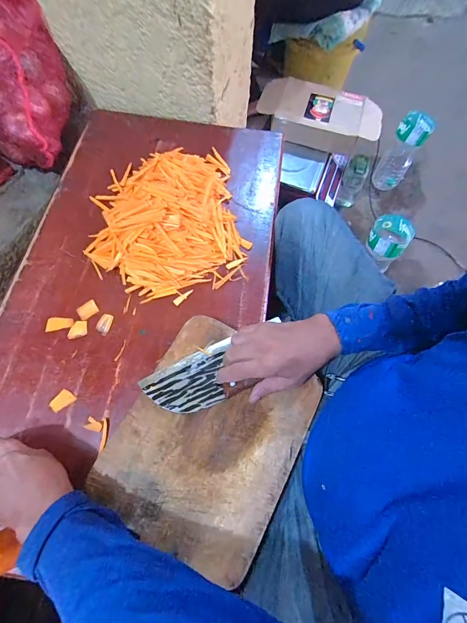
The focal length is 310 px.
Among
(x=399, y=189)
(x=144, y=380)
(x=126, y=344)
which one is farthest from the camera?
(x=399, y=189)

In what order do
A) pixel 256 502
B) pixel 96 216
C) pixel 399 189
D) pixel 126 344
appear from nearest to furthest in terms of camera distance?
pixel 256 502 < pixel 126 344 < pixel 96 216 < pixel 399 189

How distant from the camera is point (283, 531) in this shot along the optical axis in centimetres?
40.6

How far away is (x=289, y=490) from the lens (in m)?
0.435

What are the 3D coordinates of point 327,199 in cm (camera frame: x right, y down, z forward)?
(30.5, -36.3, 99.2)

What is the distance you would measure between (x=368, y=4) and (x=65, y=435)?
1537 mm

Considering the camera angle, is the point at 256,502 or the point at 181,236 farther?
the point at 181,236

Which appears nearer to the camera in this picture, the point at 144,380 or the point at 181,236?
the point at 144,380

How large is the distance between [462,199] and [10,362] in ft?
5.504

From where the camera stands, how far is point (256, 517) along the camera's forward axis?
38.9 cm

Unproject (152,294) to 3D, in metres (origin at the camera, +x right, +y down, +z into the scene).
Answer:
(-0.141, -0.030, 0.534)

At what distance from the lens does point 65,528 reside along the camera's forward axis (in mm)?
314

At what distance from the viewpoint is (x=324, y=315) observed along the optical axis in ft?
1.391

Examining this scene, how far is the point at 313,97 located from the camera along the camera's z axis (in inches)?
39.14

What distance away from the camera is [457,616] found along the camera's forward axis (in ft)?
0.589

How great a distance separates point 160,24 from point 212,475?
0.771 m

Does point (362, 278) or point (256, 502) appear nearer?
point (256, 502)

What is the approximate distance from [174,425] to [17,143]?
640 millimetres

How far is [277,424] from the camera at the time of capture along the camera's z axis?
0.435m

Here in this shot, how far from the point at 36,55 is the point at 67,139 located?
0.154 meters

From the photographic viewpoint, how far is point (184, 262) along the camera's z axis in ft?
1.777

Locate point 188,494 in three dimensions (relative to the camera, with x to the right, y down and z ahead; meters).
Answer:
(-0.058, 0.237, 0.398)

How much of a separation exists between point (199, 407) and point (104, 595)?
206 millimetres
